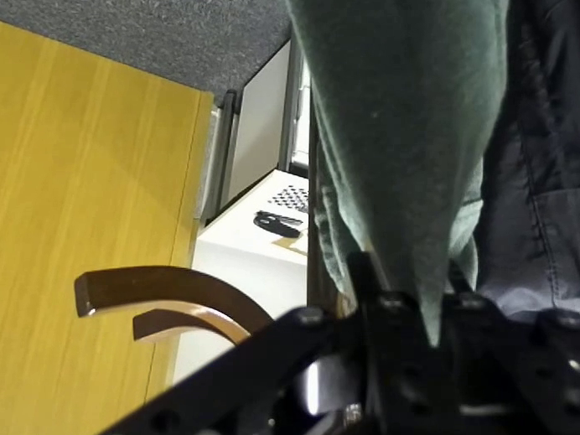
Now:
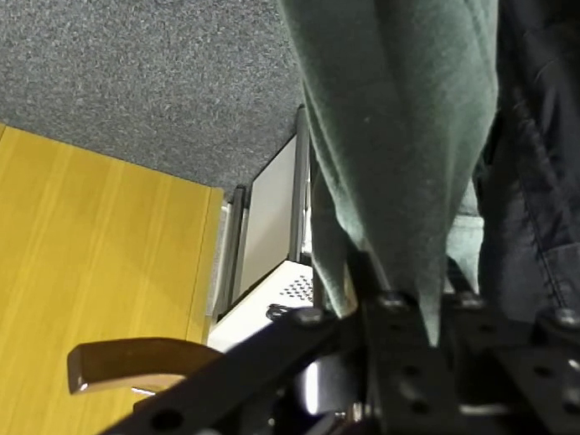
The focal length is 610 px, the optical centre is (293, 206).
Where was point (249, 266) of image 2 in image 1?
[238, 172]
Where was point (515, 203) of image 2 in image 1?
[511, 145]
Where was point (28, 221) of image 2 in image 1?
[14, 119]
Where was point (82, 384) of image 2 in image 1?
[90, 309]
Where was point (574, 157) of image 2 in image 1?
[573, 102]
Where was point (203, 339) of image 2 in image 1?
[191, 242]
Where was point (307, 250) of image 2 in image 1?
[296, 159]
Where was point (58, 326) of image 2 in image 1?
[48, 224]
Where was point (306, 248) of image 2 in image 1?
[295, 157]
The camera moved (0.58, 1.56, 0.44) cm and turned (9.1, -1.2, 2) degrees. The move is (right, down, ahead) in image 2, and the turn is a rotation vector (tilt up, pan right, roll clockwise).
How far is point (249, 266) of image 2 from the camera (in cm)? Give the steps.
Match in image 1: (238, 172)
Lens distortion: small
Corrected for the turn = (238, 172) rotated by (-9.1, 1.2, -2) degrees = (251, 271)
Disparity in y = 271 - 266 = 5 px, too small to triangulate
Depth by eye ≈ 210.3 cm
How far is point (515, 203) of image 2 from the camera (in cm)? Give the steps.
Match in image 1: (511, 145)
Lens distortion: small
Corrected for the turn = (511, 145) rotated by (-9.1, 1.2, -2) degrees = (524, 234)
Disparity in y = 234 - 203 = 31 px
Pixels from centre = 234 - 206 = 28 px
Depth = (focal length * move down - pixels from centre * move ahead) / disparity = (610 * 1.56 - 28 * 0.44) / 31 = (951.6 - 12.32) / 31 = 939.28 / 31 = 30.3 cm
